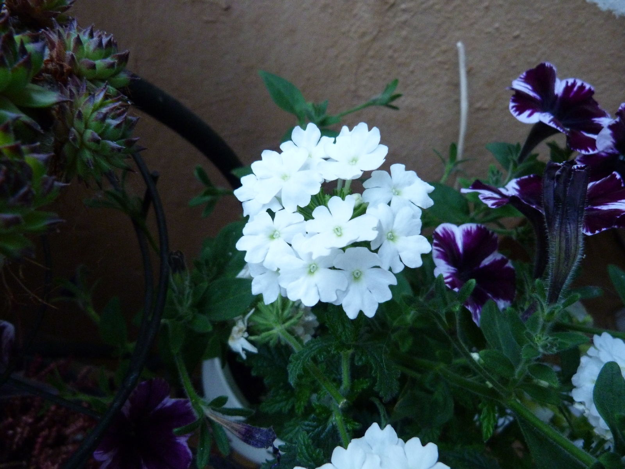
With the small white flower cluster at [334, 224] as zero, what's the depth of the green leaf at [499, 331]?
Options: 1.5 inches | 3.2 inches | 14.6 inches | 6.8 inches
1.5 inches
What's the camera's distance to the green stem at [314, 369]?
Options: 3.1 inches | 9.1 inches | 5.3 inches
9.1 inches
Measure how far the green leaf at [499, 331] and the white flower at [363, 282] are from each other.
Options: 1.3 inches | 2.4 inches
2.4 inches
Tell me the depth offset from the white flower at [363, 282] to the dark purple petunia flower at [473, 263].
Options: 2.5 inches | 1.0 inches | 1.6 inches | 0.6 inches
2.5 inches
